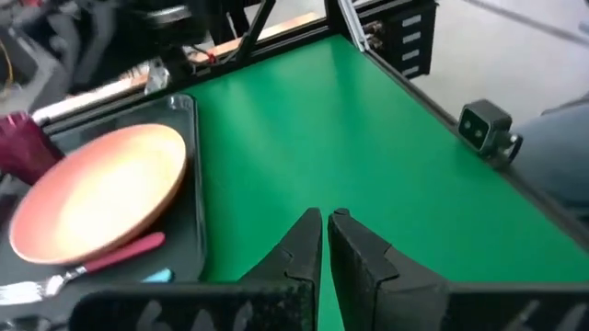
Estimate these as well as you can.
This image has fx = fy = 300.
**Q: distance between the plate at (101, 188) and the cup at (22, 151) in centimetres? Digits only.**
14.8

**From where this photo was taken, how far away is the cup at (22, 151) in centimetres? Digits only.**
48.5

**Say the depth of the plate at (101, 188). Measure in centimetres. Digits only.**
47.9

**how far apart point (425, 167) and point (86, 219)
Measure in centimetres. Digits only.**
48.2

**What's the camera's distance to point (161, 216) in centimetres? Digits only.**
40.7

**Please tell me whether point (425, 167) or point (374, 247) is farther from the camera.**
point (425, 167)

